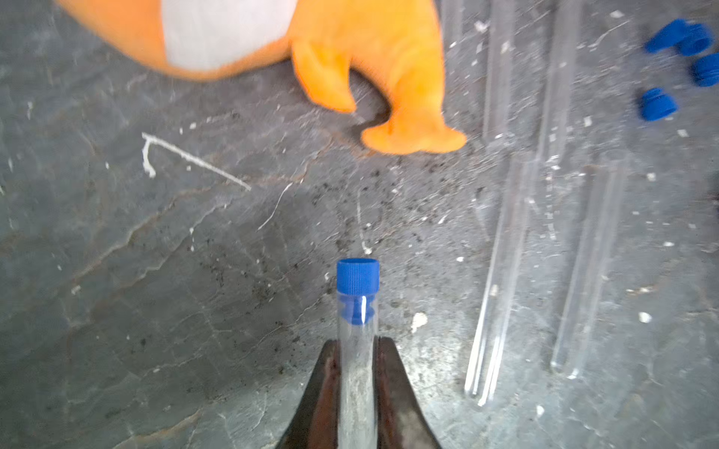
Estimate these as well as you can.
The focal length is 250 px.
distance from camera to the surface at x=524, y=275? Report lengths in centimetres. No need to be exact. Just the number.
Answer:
17
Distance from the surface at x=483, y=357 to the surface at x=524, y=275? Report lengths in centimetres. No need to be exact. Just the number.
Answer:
6
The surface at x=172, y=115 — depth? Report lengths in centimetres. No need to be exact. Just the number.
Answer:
15
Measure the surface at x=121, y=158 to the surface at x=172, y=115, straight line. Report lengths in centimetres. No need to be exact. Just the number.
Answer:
4
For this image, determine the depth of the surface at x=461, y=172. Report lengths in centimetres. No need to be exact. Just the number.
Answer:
17
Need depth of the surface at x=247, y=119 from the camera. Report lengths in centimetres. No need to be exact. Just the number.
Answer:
16
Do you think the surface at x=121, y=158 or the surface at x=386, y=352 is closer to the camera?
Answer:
surface at x=386, y=352
